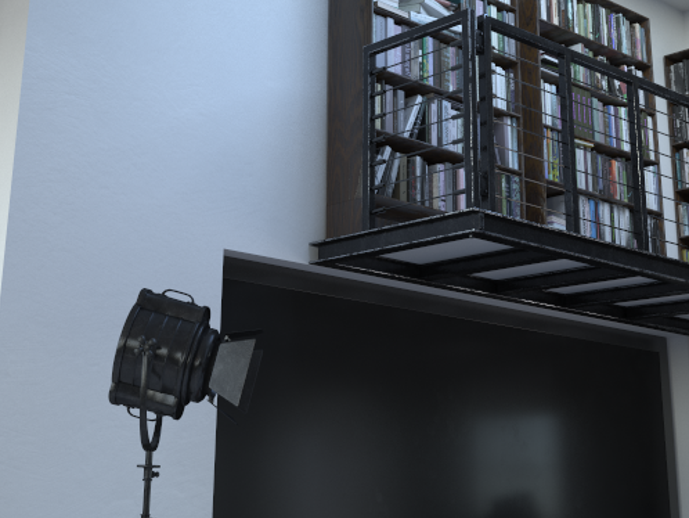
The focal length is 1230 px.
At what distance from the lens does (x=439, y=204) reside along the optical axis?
5.60m

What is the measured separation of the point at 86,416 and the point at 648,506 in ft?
12.0

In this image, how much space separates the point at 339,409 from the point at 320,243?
29.8 inches

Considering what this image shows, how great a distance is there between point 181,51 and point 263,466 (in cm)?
174

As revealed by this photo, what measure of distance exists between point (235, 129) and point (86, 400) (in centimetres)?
133

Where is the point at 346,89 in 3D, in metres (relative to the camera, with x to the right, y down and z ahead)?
(0.01, -0.76, 5.46)

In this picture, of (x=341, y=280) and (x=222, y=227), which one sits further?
(x=341, y=280)

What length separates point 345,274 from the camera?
557 cm

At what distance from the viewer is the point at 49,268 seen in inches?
176

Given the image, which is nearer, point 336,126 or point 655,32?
point 336,126

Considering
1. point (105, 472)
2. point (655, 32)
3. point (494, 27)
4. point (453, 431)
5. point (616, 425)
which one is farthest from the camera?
point (655, 32)

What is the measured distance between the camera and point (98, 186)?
466 centimetres

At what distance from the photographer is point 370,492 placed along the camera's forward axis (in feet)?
18.3

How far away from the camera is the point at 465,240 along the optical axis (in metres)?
5.19

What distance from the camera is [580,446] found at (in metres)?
6.65

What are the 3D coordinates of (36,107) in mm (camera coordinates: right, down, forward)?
(-1151, -562, 4513)

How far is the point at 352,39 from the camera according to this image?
5.48 metres

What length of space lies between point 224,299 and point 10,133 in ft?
3.88

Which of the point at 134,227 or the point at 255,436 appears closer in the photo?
the point at 134,227

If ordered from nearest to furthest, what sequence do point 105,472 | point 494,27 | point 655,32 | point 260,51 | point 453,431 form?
point 105,472, point 494,27, point 260,51, point 453,431, point 655,32

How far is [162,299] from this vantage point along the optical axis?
157 inches

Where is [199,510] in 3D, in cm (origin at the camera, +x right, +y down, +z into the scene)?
(-55, 95, 480)

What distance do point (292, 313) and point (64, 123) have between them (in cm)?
138
